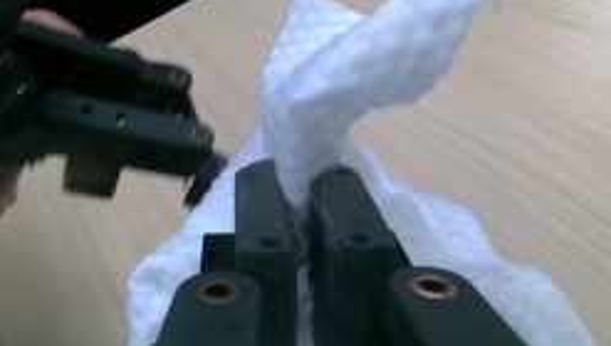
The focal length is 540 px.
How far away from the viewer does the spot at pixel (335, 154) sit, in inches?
about 4.0 in

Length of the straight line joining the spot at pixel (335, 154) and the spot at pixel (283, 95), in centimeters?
about 1.5 cm

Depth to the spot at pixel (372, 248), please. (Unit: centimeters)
about 7.8 cm

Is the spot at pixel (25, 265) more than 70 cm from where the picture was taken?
no

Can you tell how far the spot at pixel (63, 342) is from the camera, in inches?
about 11.2 in

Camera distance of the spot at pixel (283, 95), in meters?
about 0.100 m

